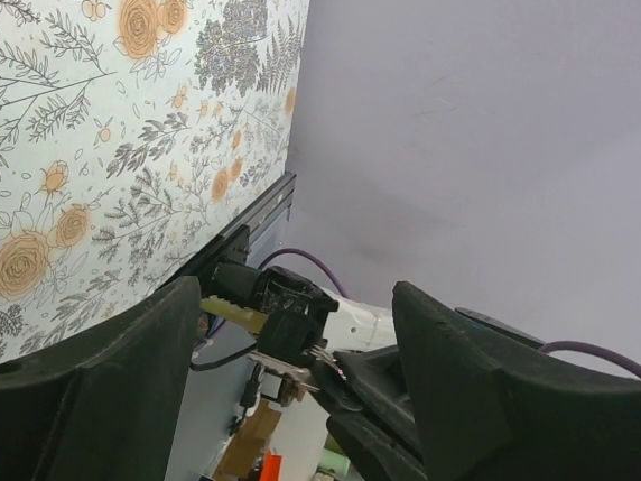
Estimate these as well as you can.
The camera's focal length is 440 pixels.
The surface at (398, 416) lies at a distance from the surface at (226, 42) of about 366 millimeters.
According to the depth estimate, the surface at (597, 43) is 562 millimeters from the camera.
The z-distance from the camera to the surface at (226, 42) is 405 millimeters.
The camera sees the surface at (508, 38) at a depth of 584 millimeters.
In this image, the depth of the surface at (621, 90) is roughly 577 millimeters.
